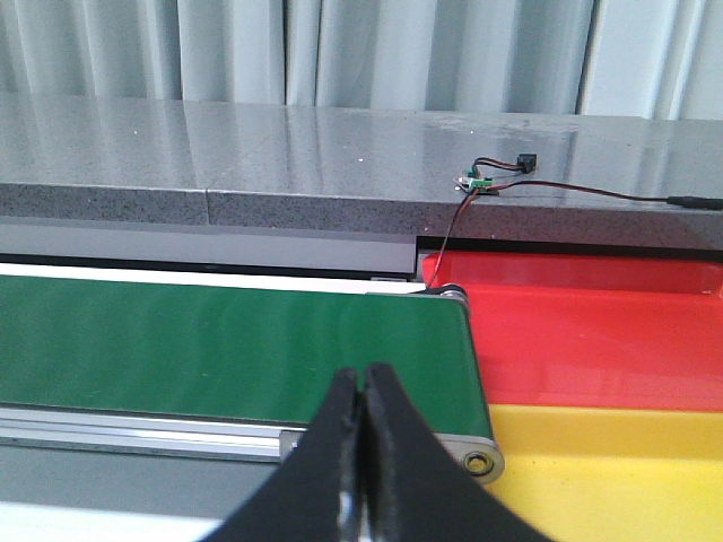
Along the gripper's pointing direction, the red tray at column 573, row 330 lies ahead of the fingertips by 14.3 inches.
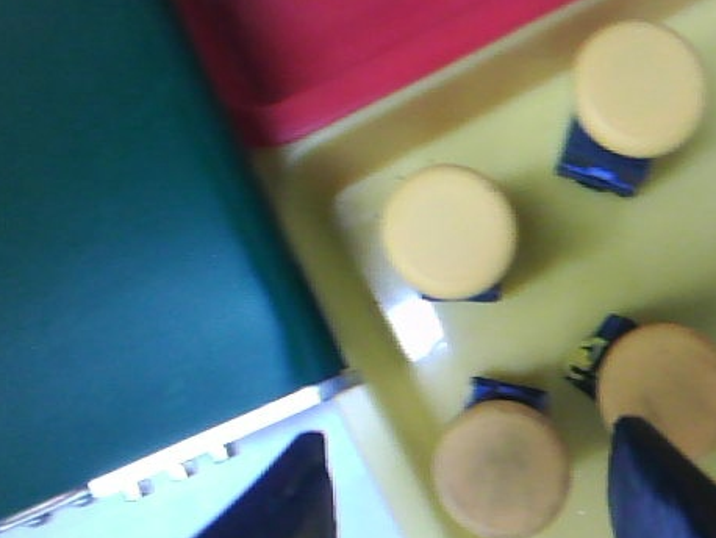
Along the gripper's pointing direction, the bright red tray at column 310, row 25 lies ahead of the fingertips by 8.5 inches.
